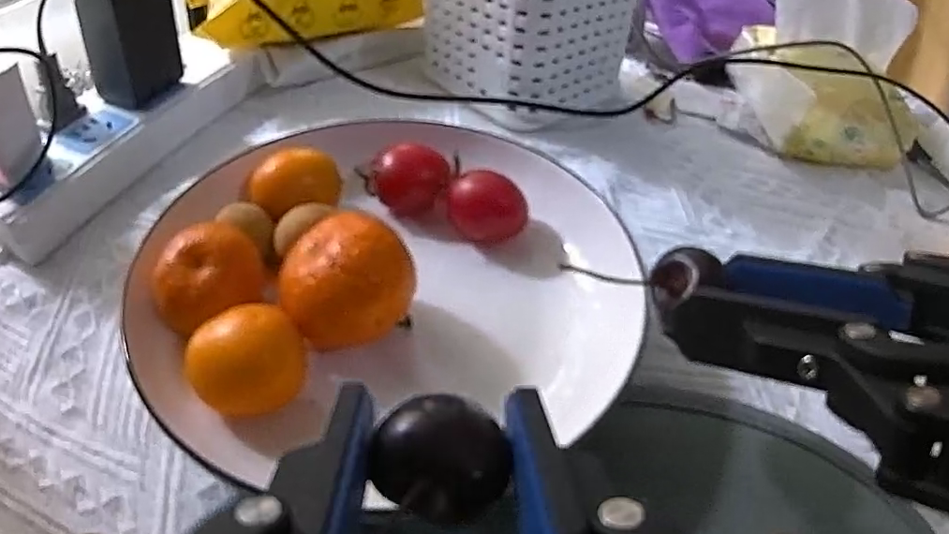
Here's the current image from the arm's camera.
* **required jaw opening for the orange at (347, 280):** 4.1 cm
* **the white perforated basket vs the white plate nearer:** the white plate
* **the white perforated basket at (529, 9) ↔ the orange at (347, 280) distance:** 16.8 cm
